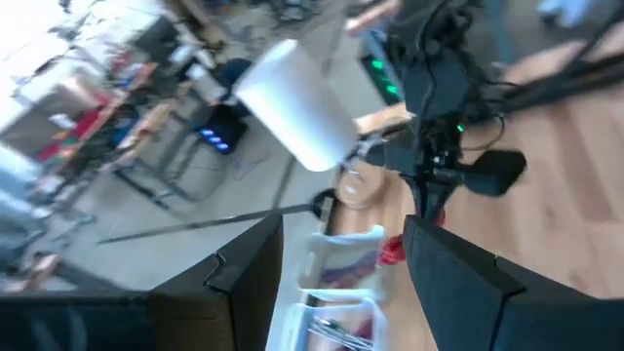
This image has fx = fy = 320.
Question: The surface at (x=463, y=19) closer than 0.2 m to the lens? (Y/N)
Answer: N

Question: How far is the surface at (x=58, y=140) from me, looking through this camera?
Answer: ~4.01 m

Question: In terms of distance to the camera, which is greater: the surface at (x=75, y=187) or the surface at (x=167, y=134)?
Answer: the surface at (x=75, y=187)

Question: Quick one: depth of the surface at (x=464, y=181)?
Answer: ~0.36 m

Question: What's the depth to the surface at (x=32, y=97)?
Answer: ~3.74 m

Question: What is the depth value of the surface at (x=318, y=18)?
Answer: ~5.16 m

